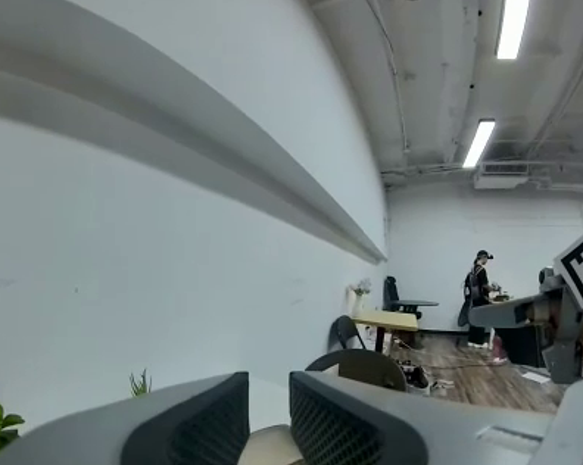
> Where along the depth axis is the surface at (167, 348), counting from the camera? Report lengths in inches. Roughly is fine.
17 inches.
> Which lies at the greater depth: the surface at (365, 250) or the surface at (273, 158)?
The surface at (365, 250).
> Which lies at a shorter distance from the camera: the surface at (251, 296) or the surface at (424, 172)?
The surface at (251, 296).
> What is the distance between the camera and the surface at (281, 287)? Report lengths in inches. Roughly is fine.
37 inches.
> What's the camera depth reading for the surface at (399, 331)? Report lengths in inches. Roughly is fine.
137 inches.
